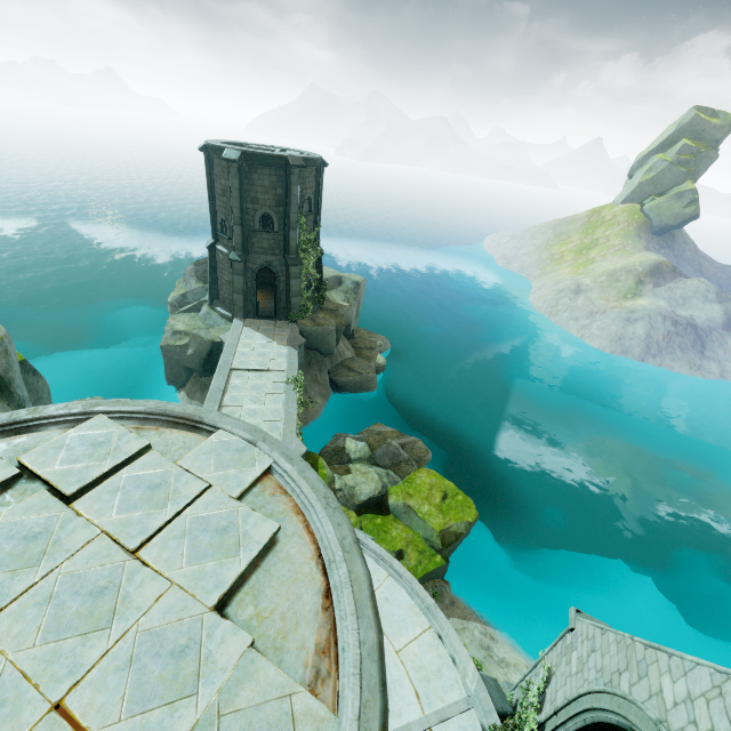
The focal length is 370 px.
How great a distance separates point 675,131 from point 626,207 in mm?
11852

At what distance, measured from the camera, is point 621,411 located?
3550 centimetres

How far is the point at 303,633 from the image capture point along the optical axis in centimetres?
301

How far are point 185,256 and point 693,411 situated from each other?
80633 millimetres

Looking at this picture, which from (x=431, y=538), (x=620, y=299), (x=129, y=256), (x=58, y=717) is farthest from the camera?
(x=129, y=256)

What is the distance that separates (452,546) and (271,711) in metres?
14.9

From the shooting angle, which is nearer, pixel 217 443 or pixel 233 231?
pixel 217 443

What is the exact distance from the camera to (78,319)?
39188mm

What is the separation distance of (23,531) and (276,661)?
2.60 metres

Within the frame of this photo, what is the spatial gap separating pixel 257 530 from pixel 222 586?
567 mm

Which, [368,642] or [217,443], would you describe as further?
[217,443]

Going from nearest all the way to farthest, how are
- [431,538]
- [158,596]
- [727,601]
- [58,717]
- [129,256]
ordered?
1. [58,717]
2. [158,596]
3. [431,538]
4. [727,601]
5. [129,256]

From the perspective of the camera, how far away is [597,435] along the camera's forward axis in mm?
35219

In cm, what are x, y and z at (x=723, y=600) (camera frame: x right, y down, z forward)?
(2033, 1333, 2075)

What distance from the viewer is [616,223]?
56.1 metres

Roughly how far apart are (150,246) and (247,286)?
2612 inches

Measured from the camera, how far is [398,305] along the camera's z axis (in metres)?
61.4

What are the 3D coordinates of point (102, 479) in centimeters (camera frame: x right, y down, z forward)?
(-285, 123, 396)

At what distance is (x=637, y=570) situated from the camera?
72.8ft

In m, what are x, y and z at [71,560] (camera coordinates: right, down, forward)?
(-2.56, 1.69, 3.18)

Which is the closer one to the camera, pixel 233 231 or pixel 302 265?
pixel 233 231

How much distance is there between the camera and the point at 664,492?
29562 mm

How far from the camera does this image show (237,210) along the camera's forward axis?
2114 cm
